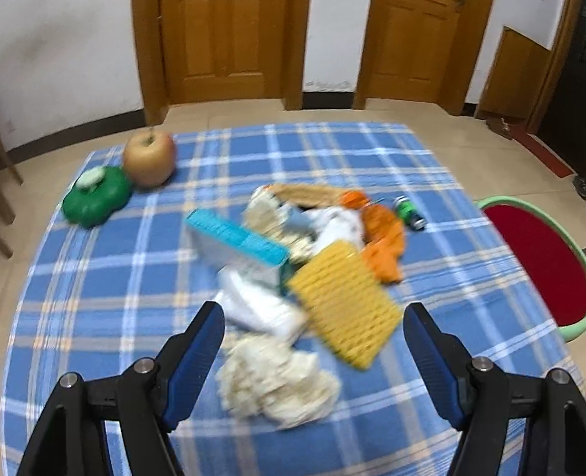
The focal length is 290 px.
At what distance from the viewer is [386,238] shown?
243 millimetres

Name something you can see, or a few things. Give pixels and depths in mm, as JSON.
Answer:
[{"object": "red bucket", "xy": [539, 261], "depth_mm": 368}, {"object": "blue plaid table", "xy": [96, 295], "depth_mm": 221}, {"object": "yellow mat", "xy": [344, 302], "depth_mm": 196}, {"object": "crumpled white wad", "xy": [274, 383], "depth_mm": 142}]

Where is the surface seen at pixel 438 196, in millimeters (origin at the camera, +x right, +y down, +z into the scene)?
(180, -51, 329)

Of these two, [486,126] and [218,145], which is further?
[486,126]

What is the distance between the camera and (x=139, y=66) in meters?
1.285

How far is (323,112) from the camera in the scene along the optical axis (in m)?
1.729

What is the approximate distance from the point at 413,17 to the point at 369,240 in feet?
6.966

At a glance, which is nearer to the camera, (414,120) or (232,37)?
(232,37)

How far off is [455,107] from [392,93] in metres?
0.535

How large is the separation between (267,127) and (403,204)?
0.248 m

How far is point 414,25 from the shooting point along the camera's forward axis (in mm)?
1538

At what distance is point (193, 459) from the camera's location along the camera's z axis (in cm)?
14.2

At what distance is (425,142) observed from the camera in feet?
5.133

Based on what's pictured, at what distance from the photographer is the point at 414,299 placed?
232 millimetres

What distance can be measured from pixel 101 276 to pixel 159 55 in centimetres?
178.2

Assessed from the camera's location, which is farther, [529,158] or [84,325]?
[529,158]

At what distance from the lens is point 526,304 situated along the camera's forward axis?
0.729 ft

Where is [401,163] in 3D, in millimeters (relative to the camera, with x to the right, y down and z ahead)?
(149, -104, 376)
